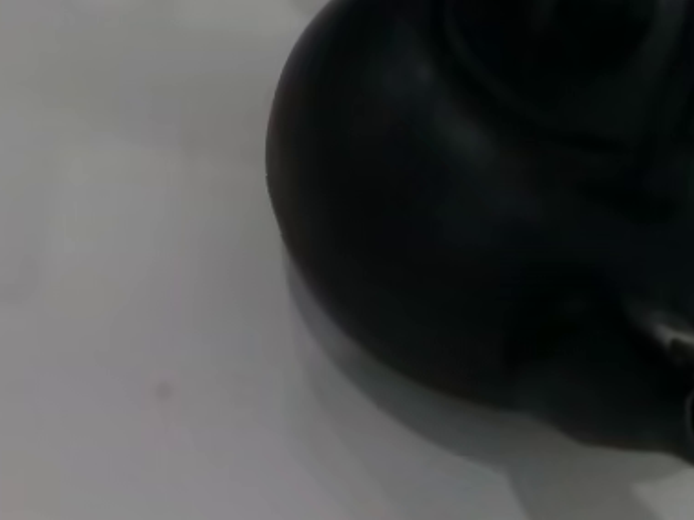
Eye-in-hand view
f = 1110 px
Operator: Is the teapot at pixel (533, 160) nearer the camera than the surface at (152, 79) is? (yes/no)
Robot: Yes.
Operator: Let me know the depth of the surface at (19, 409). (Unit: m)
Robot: 0.268 meters.
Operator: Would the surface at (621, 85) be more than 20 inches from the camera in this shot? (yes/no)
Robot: No.
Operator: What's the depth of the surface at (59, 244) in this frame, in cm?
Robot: 29.9 centimeters.
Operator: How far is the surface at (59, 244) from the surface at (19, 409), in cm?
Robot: 5.1 centimeters.
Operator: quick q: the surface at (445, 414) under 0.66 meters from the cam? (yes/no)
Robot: Yes.
